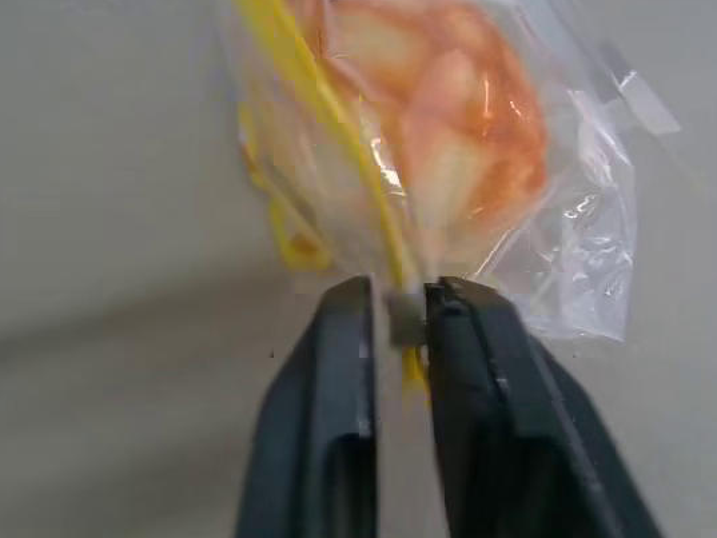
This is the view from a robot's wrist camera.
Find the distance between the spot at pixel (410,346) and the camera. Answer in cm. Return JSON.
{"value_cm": 9.3}

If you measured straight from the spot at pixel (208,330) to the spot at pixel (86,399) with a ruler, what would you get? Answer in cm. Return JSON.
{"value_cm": 2.6}

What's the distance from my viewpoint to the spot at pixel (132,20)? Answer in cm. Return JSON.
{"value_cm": 14.2}

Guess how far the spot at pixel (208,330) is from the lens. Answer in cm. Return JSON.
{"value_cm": 11.2}

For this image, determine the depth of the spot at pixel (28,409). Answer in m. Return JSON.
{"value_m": 0.094}

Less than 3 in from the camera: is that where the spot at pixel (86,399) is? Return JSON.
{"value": false}

